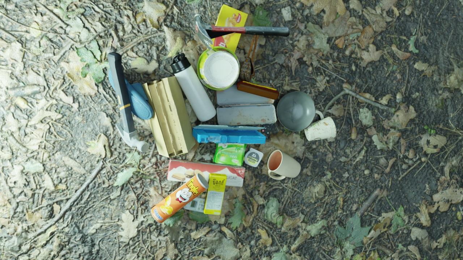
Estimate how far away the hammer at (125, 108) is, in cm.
102.6
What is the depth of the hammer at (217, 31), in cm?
109.8
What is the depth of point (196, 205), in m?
1.198
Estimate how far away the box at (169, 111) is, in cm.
109.4
